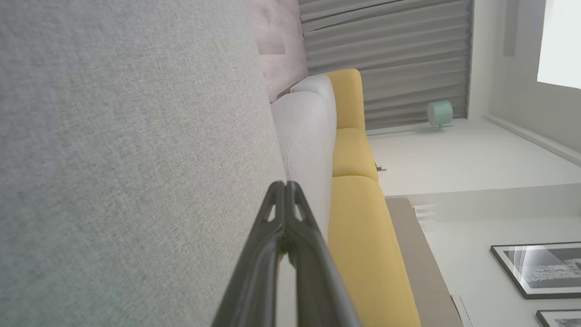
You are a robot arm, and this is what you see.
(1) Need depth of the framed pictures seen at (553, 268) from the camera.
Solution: approximately 1381 mm
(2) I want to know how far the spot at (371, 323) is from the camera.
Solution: approximately 765 mm
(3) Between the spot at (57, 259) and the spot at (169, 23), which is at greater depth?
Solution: the spot at (169, 23)
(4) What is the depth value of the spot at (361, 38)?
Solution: approximately 3301 mm
